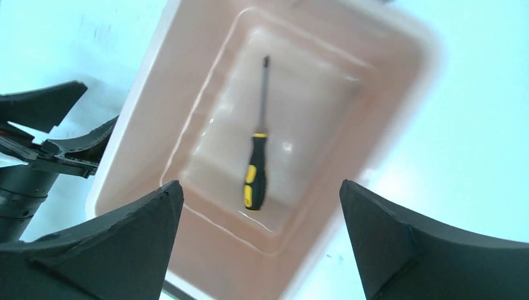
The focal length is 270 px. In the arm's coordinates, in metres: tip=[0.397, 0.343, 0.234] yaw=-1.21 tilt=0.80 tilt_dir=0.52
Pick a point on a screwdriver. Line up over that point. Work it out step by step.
Screwdriver: at (256, 174)
Going straight down, the gripper lands at: (290, 150)
Offset right in the picture ≈ -0.045 m
Offset up in the picture ≈ -0.032 m
Picture right, in the arm's axes = (cos(yaw), sin(yaw)) = (cos(-1.21), sin(-1.21)) = (0.353, -0.936)
Picture up, in the arm's axes = (-sin(yaw), cos(yaw)) = (0.936, 0.353)
Move = offset right × picture right + offset up × picture up = -0.045 × (0.353, -0.936) + (-0.032) × (0.936, 0.353) = (-0.046, 0.031) m
New position = tip + move = (0.397, 0.343) + (-0.046, 0.031) = (0.351, 0.374) m
Distance to move = √((-0.046)² + 0.031²) = 0.055 m
Lined up before moving (within 0.02 m)? 0.055 ≥ 0.02, so no
